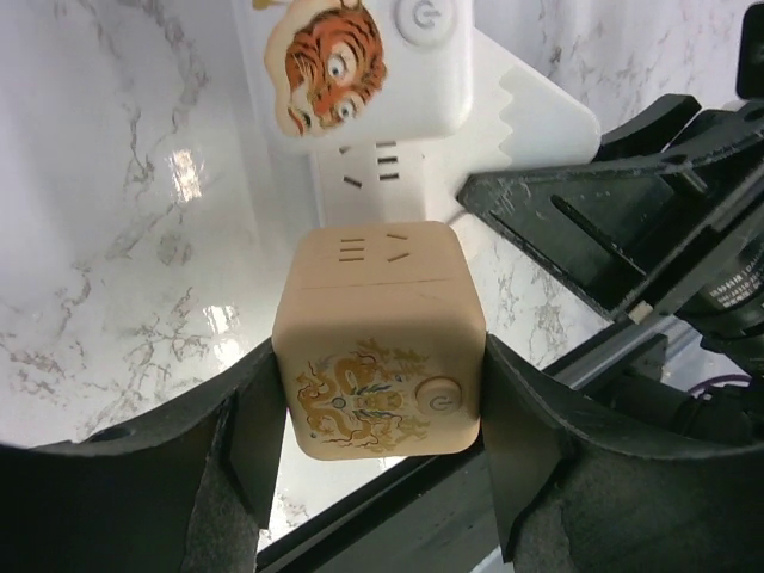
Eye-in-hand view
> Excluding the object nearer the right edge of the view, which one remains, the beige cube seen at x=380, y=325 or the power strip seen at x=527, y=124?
the beige cube
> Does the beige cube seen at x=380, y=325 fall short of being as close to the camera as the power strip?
no
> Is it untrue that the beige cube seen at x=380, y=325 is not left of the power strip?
yes
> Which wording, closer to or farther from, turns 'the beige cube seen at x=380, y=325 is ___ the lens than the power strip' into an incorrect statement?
farther from
